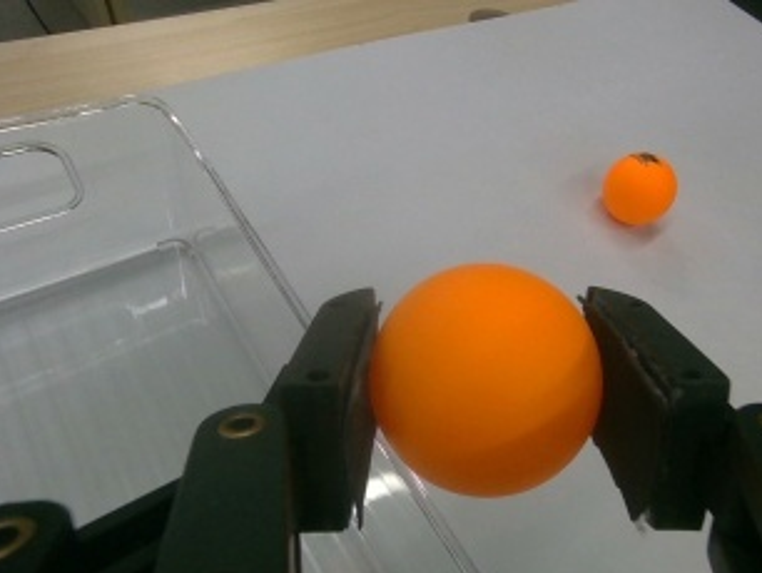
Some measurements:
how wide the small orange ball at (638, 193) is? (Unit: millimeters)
38 mm.
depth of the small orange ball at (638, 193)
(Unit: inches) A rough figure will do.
11 in.
